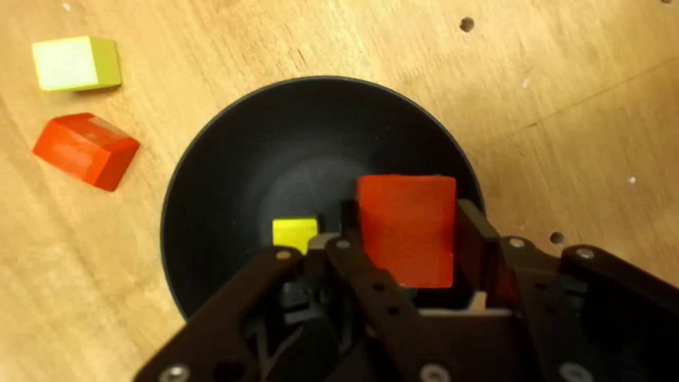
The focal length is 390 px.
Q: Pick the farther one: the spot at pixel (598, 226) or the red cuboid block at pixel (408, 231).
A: That's the spot at pixel (598, 226).
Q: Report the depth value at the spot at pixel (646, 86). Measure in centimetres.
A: It's about 26cm away.
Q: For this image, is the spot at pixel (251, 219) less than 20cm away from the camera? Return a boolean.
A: false
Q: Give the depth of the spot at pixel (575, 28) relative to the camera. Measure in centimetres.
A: Maybe 26cm.
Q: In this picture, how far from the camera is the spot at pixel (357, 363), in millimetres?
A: Looks like 81mm.
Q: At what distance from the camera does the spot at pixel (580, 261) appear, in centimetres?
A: That's 12cm.
